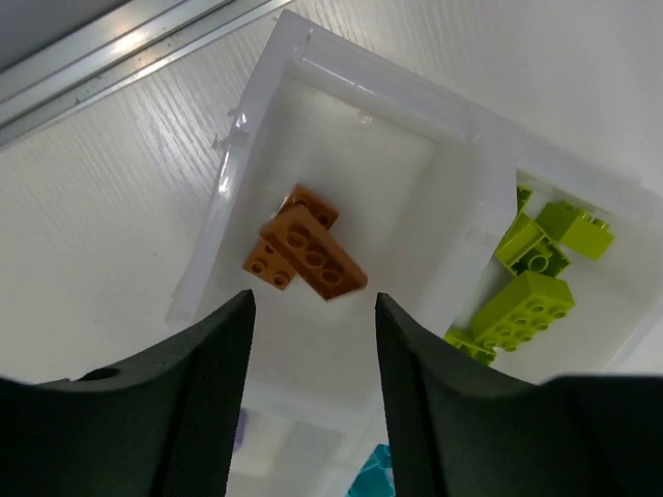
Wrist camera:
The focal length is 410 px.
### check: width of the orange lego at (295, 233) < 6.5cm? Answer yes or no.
yes

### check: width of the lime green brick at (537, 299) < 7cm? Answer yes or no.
yes

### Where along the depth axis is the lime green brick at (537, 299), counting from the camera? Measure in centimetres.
about 24.6cm

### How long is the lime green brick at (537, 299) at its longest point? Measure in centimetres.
about 7.0cm

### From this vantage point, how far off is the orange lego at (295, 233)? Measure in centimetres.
about 23.5cm

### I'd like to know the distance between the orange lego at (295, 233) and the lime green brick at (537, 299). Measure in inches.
about 6.0in

